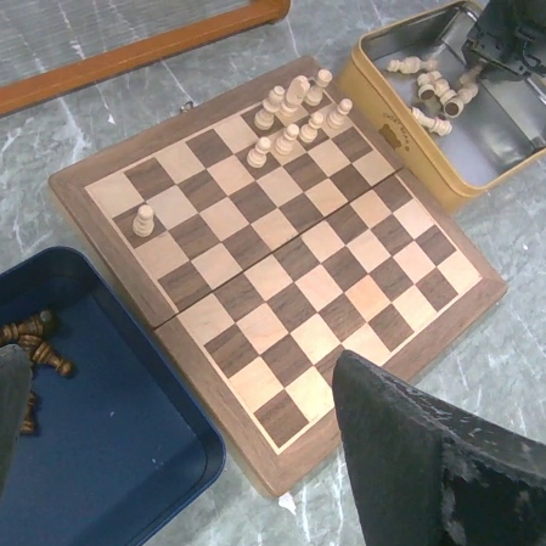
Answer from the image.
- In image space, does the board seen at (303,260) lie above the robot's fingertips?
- yes
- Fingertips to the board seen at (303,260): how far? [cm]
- around 29 centimeters
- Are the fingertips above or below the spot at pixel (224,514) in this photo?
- above
